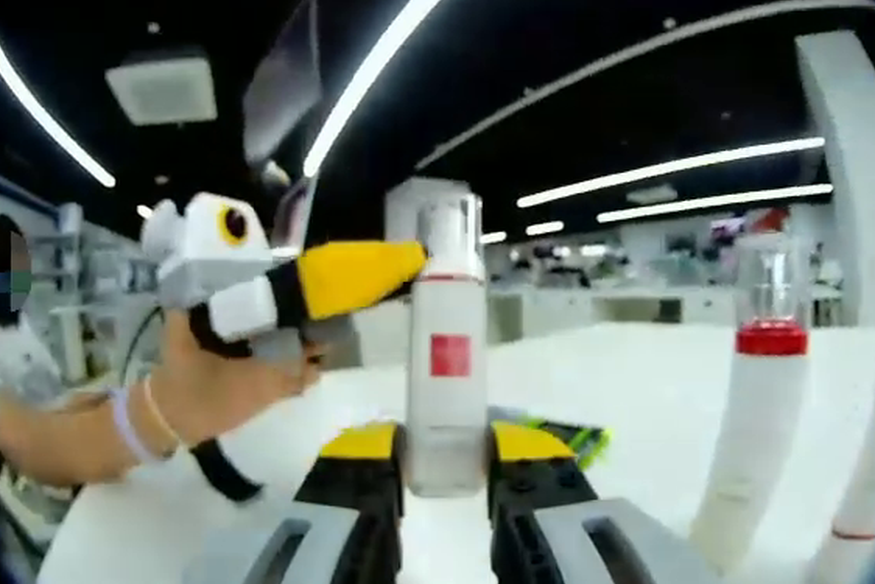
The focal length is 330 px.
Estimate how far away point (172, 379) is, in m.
0.132
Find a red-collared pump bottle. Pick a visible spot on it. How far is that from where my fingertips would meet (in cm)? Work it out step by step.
Where the fingertips would meet: pixel (477, 417), depth ≈ 12.8 cm
Red-collared pump bottle: pixel (447, 352), depth ≈ 10.7 cm
Ahead = object depth - fingertip depth = 10.7 - 12.8 = -2.1 cm
Right of the fingertips ≈ -1.2 cm
Down from the fingertips ≈ -3.2 cm
Straight-line distance = √(ahead² + right² + down²) = √((-2.1)² + (-1.2)² + (-3.2)²) = 4.0 cm
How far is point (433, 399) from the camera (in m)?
0.101
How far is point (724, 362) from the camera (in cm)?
39.2
